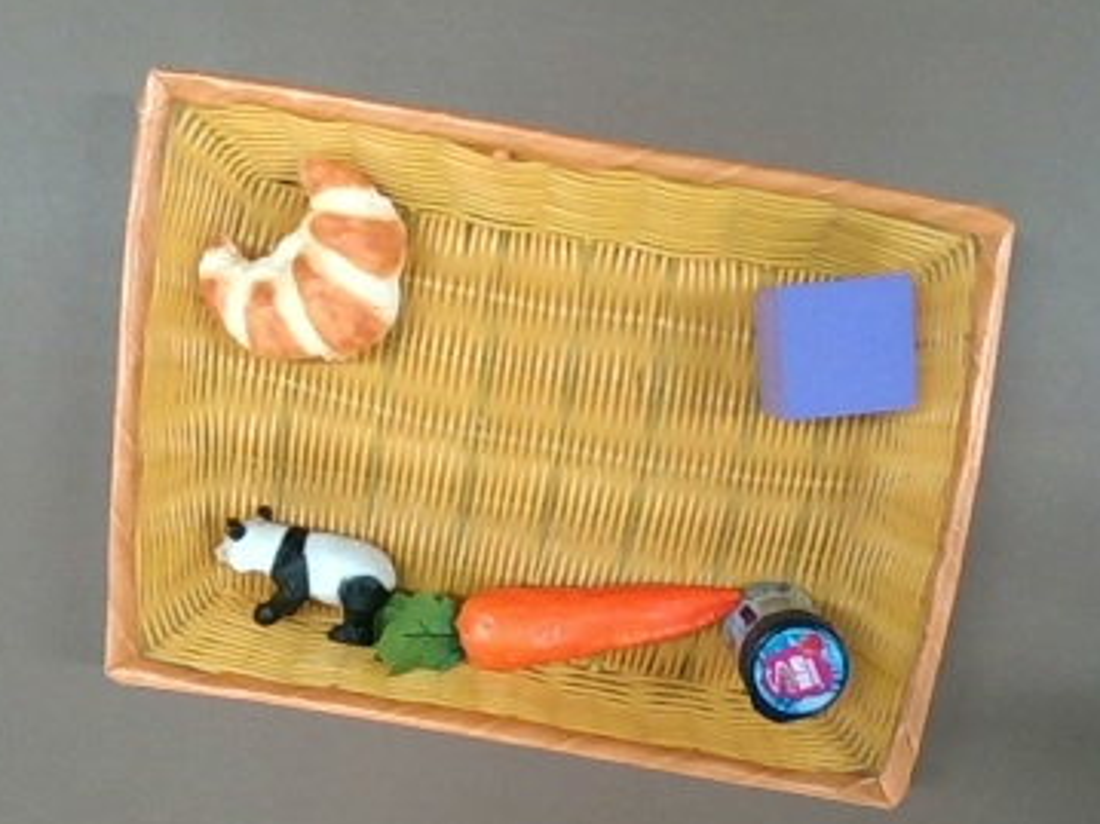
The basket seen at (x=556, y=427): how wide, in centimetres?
27.8

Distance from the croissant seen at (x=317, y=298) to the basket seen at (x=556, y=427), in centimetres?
13.7

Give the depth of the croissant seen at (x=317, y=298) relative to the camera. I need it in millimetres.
550

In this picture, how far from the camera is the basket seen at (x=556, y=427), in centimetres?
60.7

